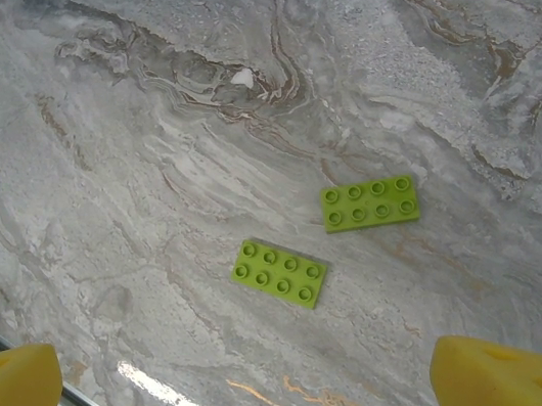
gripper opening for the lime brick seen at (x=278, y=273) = 3 cm.
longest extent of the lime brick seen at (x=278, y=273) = 6 cm.
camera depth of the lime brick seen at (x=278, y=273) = 28 cm.
